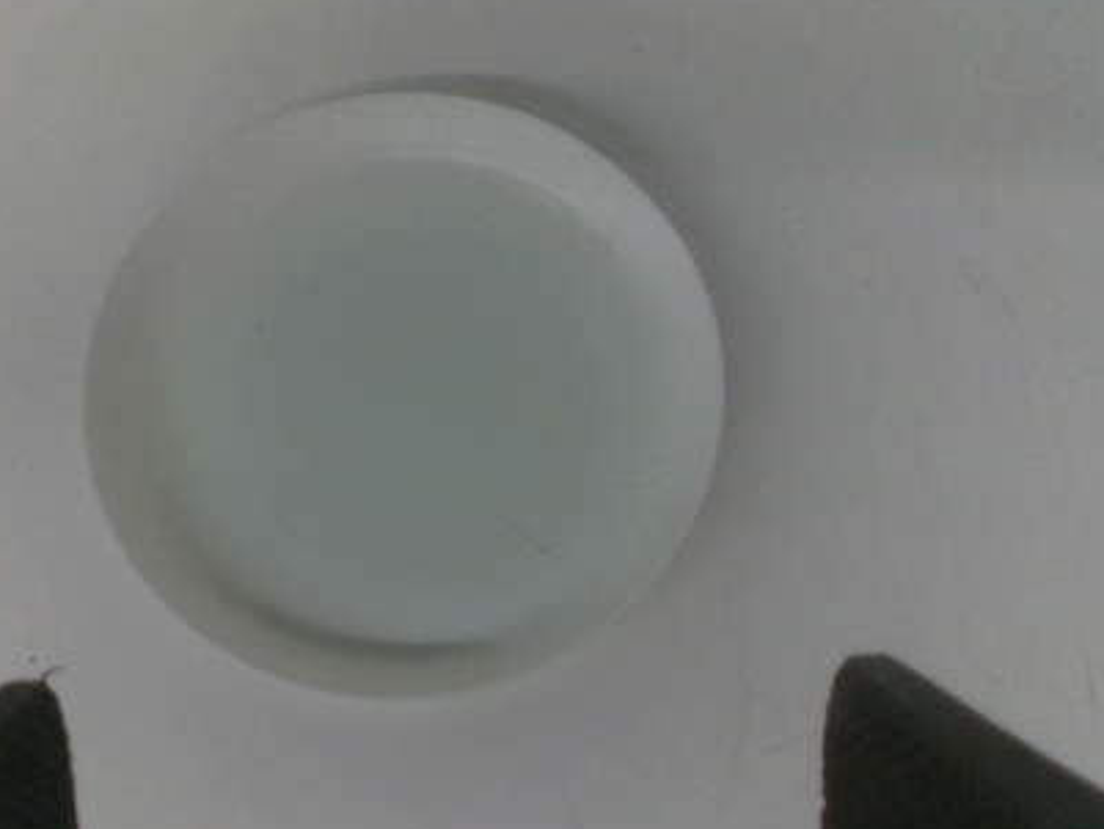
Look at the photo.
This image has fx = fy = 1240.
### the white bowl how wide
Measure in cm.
Approx. 18.4 cm

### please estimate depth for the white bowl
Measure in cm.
Approx. 36.8 cm

